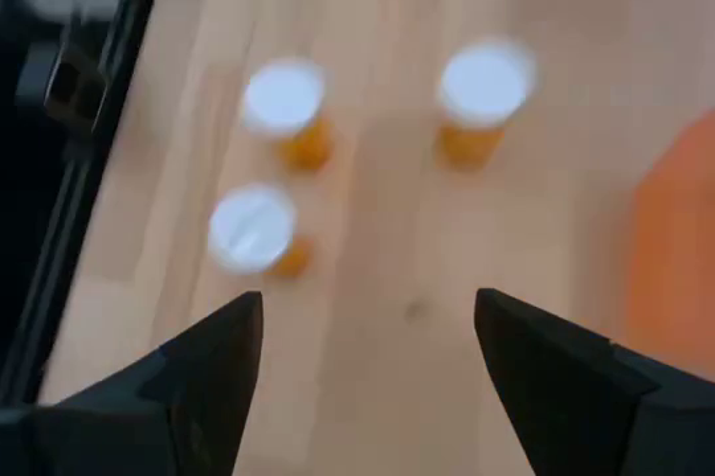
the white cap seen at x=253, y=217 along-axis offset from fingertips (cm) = 12.0
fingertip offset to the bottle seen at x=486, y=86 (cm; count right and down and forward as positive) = 7.1, -5.2, 14.6
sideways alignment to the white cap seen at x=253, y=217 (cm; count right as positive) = -5.2
